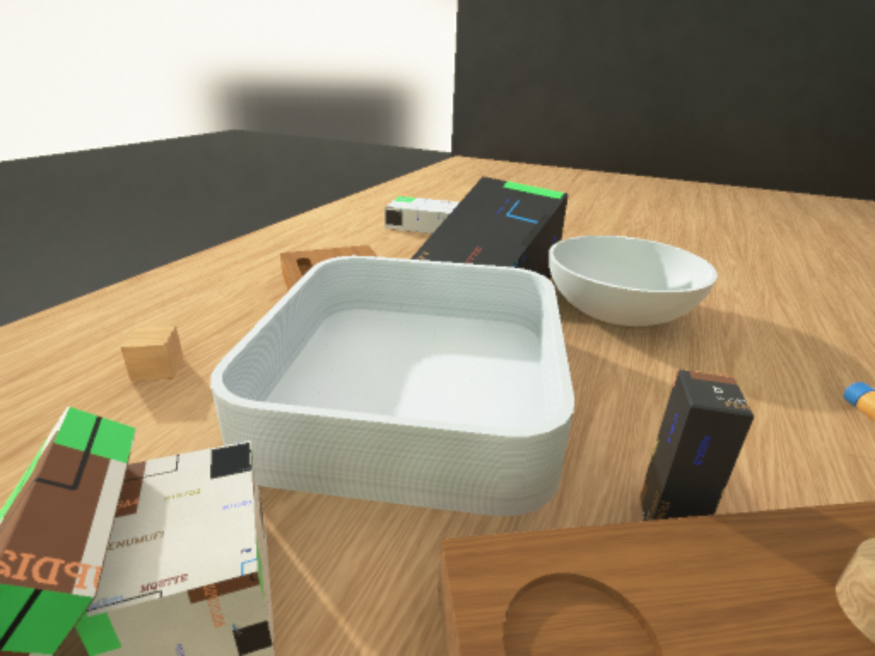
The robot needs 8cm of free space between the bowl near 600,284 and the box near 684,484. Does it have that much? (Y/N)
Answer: Y
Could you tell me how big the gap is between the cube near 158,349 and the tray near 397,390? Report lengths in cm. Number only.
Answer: 6
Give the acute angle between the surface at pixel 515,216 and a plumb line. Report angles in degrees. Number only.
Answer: 59
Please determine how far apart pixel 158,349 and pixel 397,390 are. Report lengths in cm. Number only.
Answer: 14
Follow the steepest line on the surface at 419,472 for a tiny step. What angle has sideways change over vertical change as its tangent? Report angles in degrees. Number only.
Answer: 0
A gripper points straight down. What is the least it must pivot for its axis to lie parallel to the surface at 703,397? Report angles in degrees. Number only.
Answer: 89
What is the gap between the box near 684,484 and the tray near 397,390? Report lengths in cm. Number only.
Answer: 4
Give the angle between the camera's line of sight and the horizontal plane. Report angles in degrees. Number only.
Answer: 28
